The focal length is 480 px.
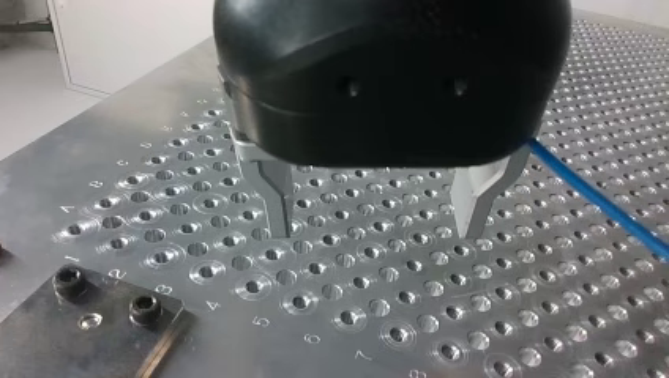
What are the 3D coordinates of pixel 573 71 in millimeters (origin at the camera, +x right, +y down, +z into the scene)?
(222, -126, 458)

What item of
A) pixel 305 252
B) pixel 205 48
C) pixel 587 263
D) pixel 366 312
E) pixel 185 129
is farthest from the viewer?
pixel 205 48

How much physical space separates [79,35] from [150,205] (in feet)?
5.07

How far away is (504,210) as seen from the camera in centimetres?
26.0

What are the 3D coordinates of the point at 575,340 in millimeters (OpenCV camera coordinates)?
(95, 55, 195)

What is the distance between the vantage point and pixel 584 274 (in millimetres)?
228

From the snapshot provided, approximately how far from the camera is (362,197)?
0.822ft

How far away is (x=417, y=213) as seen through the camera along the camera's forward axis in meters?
0.25

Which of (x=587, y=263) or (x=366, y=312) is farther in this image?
(x=587, y=263)

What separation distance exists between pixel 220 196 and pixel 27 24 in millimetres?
1945

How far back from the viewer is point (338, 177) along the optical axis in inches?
10.35

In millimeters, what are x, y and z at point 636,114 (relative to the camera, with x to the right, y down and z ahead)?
(245, -74, 397)

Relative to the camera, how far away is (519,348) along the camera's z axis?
18.8cm

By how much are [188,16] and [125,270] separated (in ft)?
4.37

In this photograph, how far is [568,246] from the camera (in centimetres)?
24.5

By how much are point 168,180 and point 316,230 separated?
3.11 inches

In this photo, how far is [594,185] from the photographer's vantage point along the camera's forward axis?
11.64 inches

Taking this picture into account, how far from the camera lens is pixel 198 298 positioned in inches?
7.22

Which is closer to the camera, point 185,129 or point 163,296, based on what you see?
point 163,296

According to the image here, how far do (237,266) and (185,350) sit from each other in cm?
4.3

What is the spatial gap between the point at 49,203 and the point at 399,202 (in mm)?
165

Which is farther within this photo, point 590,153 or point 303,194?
point 590,153

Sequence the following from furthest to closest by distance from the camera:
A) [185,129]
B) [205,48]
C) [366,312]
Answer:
[205,48]
[185,129]
[366,312]
